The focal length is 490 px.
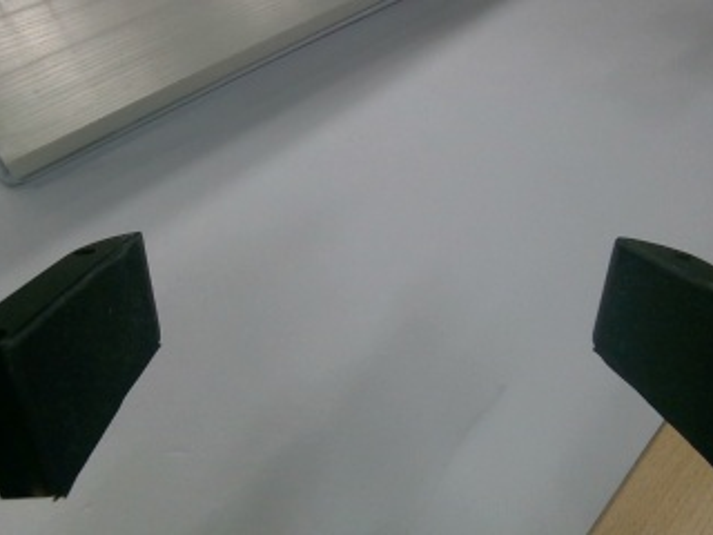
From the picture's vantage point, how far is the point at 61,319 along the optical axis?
67mm

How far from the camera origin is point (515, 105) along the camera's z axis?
10.32 inches

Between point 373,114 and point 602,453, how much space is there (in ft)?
0.603

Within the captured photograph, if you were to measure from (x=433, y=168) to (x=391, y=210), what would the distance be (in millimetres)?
35

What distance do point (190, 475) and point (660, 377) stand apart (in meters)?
0.133

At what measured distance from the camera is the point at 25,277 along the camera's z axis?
18.9 cm

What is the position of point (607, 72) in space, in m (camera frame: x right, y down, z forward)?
(0.146, -0.114, 0.284)

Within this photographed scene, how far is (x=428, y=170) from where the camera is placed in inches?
9.12

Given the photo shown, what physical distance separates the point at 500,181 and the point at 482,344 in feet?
0.285

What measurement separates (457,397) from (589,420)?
45 mm

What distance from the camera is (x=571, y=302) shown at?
19.3cm

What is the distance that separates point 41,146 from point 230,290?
0.112 meters

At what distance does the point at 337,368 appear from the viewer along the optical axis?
0.567 ft

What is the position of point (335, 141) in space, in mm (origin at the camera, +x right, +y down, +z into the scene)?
(-11, -63, 241)

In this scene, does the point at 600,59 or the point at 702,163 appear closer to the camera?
the point at 702,163

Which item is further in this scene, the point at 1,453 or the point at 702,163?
the point at 702,163

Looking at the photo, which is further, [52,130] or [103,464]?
[52,130]

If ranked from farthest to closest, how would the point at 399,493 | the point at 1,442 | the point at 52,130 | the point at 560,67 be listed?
the point at 560,67, the point at 52,130, the point at 399,493, the point at 1,442

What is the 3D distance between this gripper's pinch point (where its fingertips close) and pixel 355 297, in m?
0.079

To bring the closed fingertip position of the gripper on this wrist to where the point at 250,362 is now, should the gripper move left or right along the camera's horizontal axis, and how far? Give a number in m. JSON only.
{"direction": "left", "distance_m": 0.045}

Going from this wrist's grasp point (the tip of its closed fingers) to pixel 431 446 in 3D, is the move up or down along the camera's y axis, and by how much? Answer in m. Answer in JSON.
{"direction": "down", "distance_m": 0.057}

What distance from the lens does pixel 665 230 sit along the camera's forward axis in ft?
0.714

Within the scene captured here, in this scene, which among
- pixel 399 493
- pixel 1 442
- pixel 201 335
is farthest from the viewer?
pixel 201 335

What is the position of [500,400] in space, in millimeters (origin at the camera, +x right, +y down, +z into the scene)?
(50, 46, 169)

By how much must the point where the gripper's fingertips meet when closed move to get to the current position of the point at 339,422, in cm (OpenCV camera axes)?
(-1.2, 5.0, 5.0)

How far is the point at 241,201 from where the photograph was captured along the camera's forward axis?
8.51 inches

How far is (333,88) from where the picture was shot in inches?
10.43
